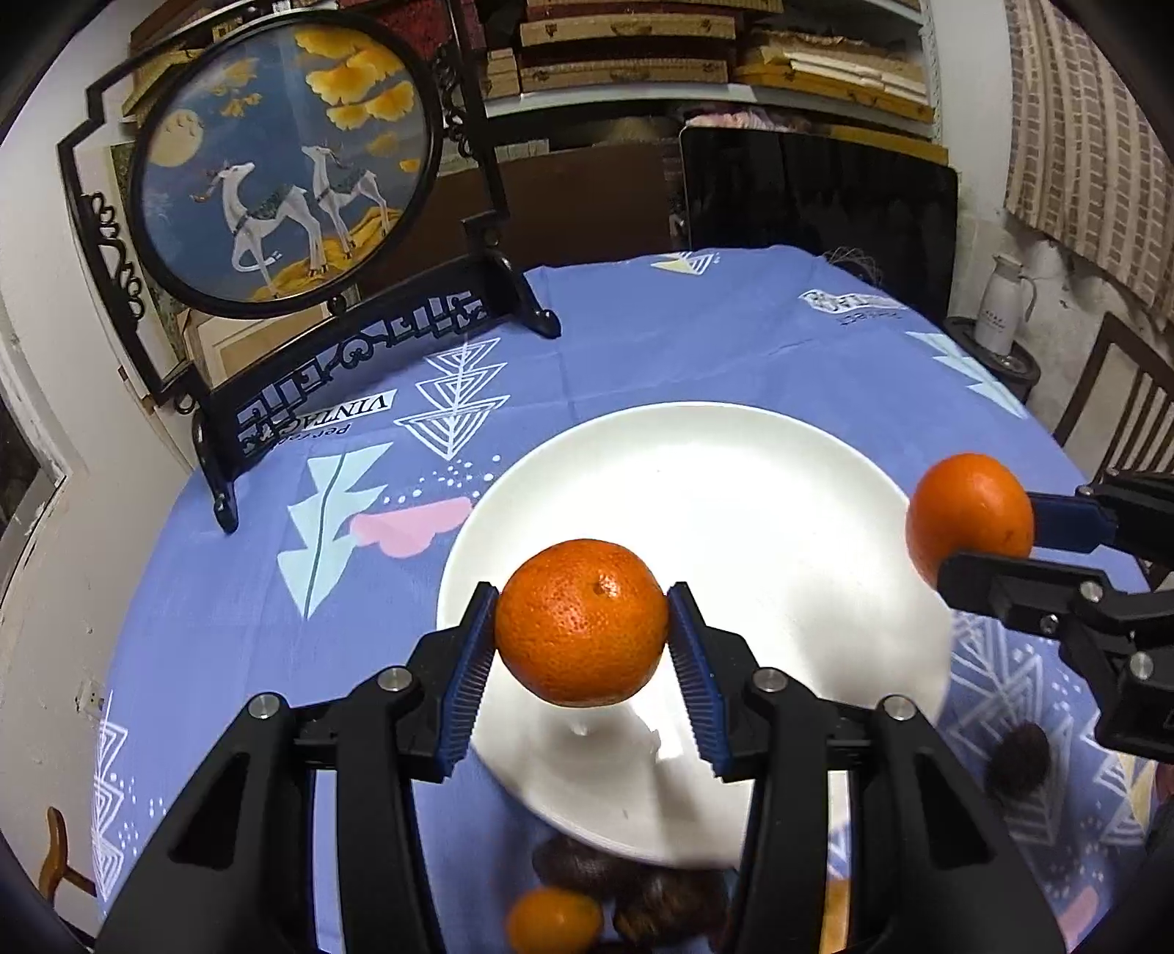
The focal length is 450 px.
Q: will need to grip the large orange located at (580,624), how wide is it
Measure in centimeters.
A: roughly 4.2 cm
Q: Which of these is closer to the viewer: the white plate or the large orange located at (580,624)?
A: the large orange
